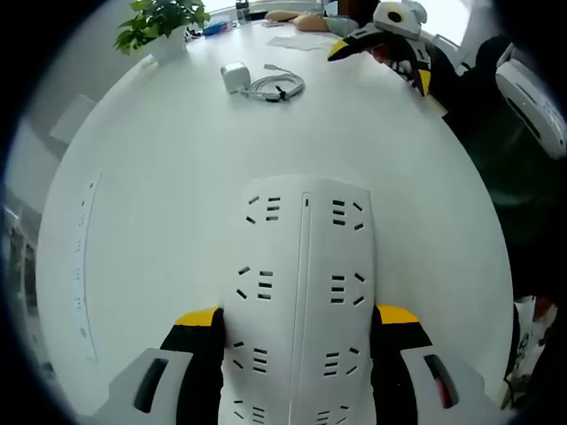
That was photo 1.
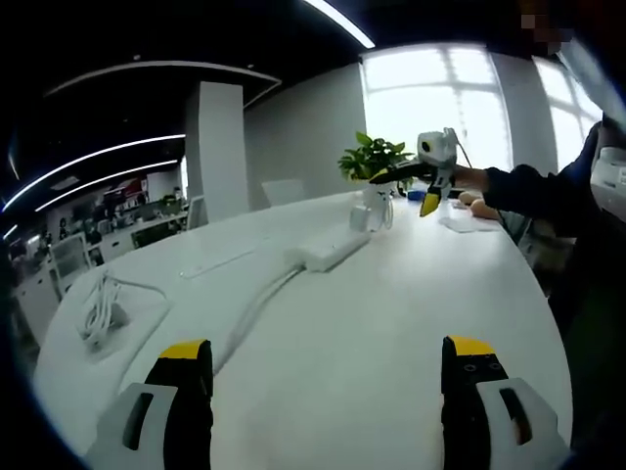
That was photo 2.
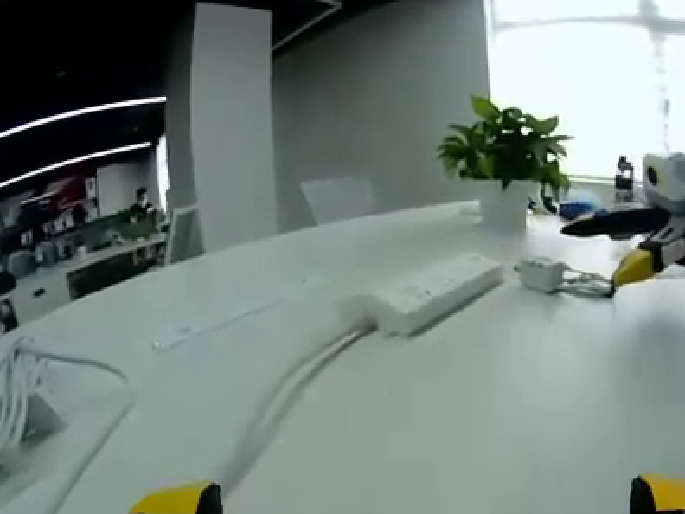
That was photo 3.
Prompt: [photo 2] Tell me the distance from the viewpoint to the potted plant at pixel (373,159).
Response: 84.7 cm.

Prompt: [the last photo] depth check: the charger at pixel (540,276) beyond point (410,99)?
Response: No.

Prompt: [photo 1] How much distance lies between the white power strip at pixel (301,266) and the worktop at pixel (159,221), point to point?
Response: 13.7 cm.

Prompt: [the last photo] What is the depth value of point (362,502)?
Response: 13.8 cm.

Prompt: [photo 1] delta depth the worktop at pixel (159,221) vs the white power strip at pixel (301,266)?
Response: 4.9 cm.

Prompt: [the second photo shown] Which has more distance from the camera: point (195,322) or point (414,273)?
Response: Point (414,273).

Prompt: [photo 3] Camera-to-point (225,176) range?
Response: 295.2 cm.

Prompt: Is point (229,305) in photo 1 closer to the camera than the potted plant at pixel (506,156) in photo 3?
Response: Yes.

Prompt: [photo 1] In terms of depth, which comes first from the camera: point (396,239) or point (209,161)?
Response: Point (396,239).

